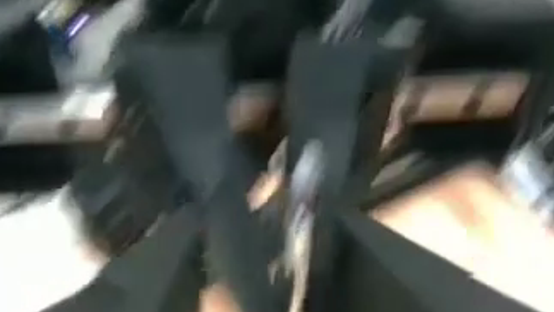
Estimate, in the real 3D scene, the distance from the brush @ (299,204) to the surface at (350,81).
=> Between the brush @ (299,204) and the surface at (350,81), the distance is 3.7 centimeters.
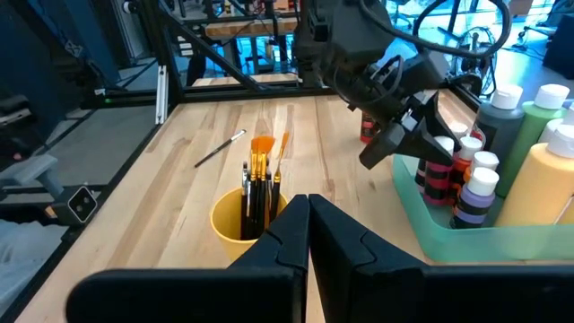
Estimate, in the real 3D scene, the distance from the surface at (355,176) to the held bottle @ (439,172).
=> Between the surface at (355,176) and the held bottle @ (439,172), the distance is 14.0 centimeters.
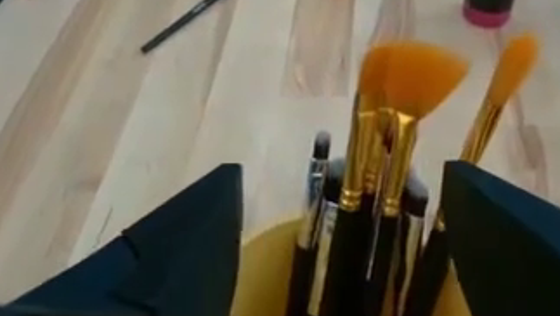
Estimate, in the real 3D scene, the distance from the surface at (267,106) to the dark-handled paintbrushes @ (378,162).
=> Between the surface at (267,106) and the dark-handled paintbrushes @ (378,162), the distance is 20.2 centimeters.
